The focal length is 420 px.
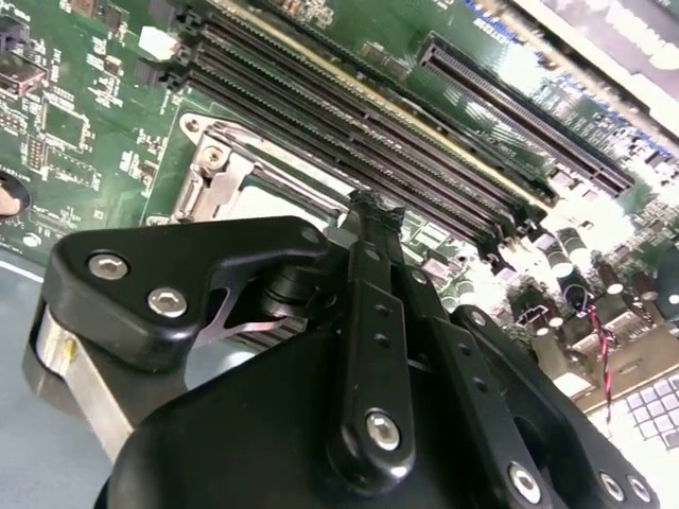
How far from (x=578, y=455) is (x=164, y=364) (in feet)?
0.261

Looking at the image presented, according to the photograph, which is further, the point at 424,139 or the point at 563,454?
the point at 424,139

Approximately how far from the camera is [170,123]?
16.1cm

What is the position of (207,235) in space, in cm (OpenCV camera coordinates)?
(-2.9, -0.4, 9.3)

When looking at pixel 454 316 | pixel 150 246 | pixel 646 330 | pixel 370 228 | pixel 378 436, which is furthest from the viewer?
pixel 646 330

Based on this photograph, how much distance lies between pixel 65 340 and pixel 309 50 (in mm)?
87

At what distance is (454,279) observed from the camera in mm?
198

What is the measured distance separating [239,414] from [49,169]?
0.172m

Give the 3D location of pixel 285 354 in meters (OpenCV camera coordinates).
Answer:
(-0.010, 0.019, 0.078)

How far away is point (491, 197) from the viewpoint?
0.533 ft

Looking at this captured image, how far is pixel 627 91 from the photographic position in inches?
2.95

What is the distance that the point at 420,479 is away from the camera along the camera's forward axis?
6.5cm

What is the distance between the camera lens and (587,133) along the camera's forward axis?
148mm

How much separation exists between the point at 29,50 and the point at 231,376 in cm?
15.4

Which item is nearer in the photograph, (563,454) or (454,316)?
(563,454)

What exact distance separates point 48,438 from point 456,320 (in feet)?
1.103

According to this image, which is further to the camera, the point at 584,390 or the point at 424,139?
the point at 584,390

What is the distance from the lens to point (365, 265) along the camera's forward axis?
0.110m

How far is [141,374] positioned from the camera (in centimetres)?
7.0

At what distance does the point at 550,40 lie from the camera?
0.232 ft

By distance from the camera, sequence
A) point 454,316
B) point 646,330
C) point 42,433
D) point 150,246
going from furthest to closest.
point 42,433 → point 646,330 → point 454,316 → point 150,246

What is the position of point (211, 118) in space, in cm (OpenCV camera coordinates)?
(-4.7, -5.0, 15.7)
